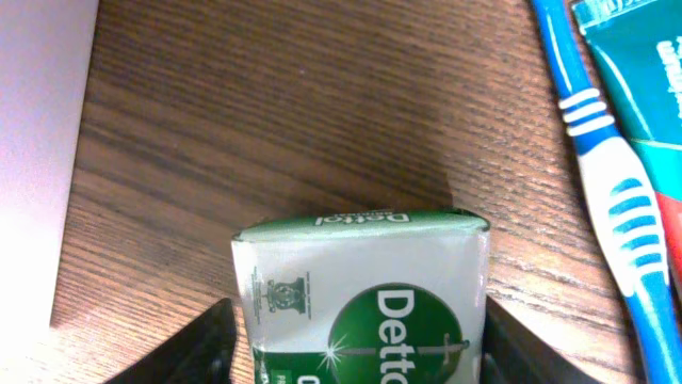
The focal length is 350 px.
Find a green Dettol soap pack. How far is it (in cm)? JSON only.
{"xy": [363, 282], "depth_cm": 6.9}
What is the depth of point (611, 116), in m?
0.085
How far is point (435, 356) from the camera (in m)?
0.071
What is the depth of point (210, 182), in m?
0.102
